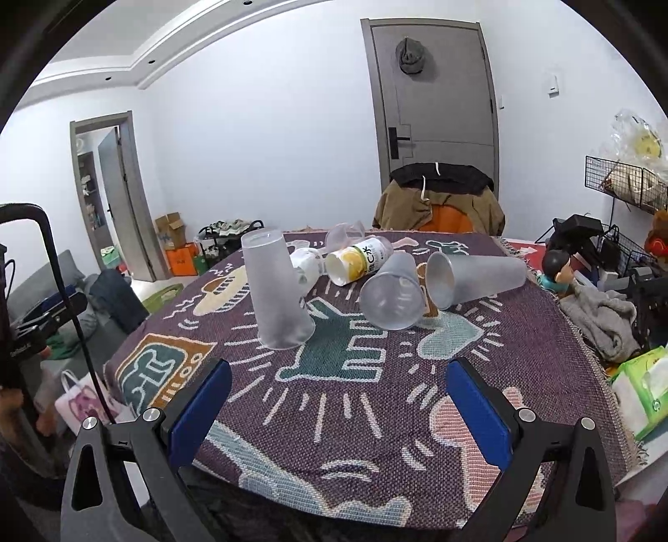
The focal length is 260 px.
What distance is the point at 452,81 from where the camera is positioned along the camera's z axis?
1218 mm

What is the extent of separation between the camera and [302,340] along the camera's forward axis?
34.6cm

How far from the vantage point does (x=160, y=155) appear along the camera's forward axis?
196.5 cm

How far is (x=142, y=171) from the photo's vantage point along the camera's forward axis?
6.555 feet

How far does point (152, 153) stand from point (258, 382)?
2.982m

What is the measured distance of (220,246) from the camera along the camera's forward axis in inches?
83.92

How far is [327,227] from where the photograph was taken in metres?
2.036

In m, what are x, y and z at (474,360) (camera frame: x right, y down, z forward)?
(0.164, 0.089, 0.267)

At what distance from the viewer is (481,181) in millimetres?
934

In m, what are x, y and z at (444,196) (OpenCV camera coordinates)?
(0.493, -0.413, 1.062)

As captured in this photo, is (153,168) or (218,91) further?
(153,168)

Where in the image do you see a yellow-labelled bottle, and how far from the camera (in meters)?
(359, 260), 0.451 meters

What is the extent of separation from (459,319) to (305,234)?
54.9 centimetres

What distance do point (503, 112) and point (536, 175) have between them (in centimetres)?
61.1

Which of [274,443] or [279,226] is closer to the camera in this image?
[274,443]

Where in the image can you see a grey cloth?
(601, 310)

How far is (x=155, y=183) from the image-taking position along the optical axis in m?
2.137

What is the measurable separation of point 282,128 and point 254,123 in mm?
267

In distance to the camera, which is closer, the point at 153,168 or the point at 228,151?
the point at 228,151
